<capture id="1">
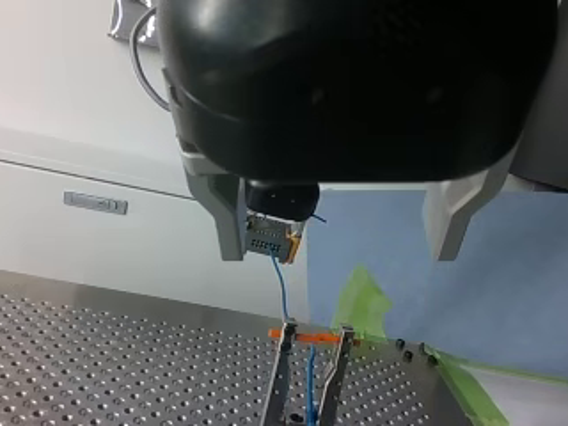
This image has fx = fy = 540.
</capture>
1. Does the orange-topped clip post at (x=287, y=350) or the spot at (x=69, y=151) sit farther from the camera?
spot at (x=69, y=151)
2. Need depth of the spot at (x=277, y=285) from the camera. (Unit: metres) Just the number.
1.124
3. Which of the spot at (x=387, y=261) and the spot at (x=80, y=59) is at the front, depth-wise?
spot at (x=387, y=261)
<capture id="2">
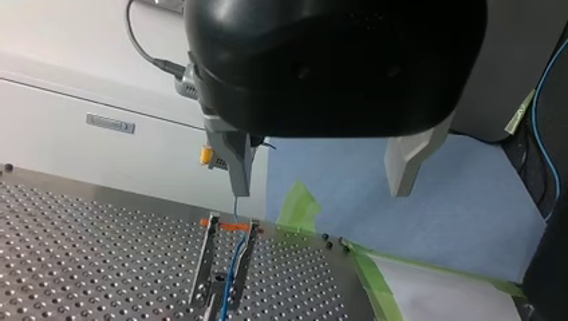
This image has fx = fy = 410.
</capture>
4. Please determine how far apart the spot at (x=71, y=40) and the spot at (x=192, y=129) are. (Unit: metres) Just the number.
0.495
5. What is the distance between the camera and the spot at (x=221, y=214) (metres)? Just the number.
0.657
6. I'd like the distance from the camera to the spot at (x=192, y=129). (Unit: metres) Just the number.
1.081
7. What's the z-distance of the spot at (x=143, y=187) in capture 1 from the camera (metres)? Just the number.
1.065
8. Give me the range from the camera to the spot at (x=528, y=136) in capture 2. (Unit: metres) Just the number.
1.058
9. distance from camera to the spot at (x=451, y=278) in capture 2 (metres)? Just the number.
0.695
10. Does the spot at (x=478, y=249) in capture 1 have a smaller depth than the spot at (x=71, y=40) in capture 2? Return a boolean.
true
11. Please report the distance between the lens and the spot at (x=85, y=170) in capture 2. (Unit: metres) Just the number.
1.077
